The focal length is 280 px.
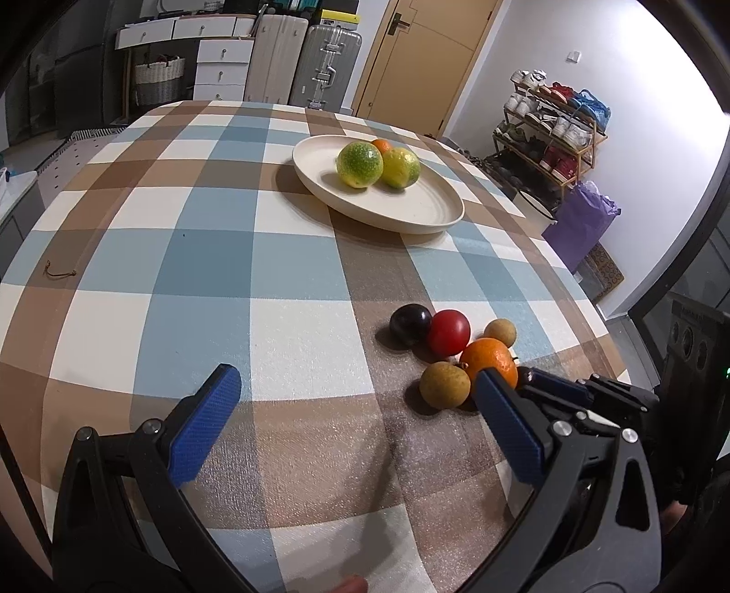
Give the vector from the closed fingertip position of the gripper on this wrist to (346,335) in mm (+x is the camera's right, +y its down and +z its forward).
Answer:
(-6, -5, 37)

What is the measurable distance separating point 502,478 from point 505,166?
1.907 m

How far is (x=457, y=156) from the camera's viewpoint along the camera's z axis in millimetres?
570

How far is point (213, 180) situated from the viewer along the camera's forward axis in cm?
23.4

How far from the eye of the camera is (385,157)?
0.290 meters

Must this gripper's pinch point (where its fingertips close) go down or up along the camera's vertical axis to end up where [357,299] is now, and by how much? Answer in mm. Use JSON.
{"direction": "up", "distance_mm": 26}

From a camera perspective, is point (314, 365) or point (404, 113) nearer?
point (314, 365)

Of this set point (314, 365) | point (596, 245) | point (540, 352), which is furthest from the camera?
point (596, 245)

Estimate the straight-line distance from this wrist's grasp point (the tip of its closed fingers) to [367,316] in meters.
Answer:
0.054

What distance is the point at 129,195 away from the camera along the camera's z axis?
186 mm

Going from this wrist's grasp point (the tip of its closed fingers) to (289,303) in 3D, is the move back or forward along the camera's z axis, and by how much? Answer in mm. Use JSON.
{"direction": "forward", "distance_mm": 39}

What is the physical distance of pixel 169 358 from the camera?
120mm

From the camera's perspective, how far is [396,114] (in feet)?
7.082

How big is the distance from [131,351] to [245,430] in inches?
3.05

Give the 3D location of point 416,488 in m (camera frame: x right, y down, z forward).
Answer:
(0.030, 0.104, 0.114)

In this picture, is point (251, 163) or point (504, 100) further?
point (504, 100)

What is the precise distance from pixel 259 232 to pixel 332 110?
1773mm

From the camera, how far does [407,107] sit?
2113 mm

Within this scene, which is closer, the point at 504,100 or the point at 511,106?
the point at 511,106

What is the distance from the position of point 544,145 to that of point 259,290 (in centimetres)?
182.6

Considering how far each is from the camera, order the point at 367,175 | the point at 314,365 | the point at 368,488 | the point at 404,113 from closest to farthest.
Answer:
the point at 368,488, the point at 314,365, the point at 367,175, the point at 404,113

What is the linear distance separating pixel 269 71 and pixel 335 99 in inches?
18.44

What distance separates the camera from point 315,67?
1.319 m

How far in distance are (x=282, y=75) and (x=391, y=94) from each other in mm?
1064

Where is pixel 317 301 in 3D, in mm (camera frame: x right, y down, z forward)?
(-25, 10, 178)

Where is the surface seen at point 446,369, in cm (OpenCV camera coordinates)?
(4.8, 4.5, 14.0)

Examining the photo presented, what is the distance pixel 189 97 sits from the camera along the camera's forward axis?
1283 mm
